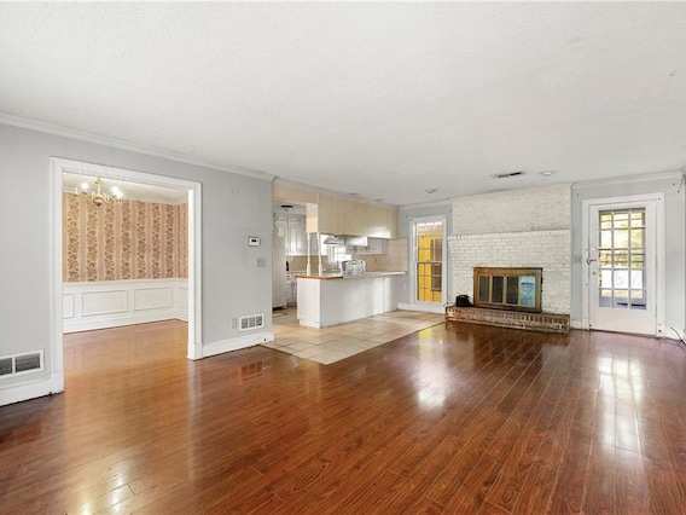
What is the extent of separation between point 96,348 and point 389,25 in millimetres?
5289

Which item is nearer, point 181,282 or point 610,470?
point 610,470

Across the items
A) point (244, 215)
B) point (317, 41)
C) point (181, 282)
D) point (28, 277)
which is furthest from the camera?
point (181, 282)

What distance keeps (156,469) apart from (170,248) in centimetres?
590

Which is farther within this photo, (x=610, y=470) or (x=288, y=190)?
(x=288, y=190)

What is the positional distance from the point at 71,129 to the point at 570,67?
4.16 metres

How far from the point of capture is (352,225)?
6.92m

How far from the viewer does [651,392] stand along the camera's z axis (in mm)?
3173

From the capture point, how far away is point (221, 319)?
452cm

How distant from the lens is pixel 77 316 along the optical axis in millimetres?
5781

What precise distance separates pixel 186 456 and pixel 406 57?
9.34ft

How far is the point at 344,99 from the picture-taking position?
2.68 m

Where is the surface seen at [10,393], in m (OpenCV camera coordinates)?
(-2.90, 1.18, 2.94)

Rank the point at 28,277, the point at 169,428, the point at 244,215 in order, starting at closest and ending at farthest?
the point at 169,428, the point at 28,277, the point at 244,215

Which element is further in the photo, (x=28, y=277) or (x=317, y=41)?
(x=28, y=277)

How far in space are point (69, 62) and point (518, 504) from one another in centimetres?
358

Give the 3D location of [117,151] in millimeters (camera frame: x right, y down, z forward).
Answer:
(-2388, -1119, 3592)

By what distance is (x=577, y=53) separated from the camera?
206 centimetres

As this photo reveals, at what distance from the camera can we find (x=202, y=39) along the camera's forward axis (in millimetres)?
1900

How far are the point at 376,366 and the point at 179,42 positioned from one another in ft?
11.3

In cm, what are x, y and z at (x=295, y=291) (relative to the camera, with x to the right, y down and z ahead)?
(-126, 91, 901)

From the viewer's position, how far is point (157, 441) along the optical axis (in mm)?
2333

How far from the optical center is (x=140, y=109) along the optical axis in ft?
9.19
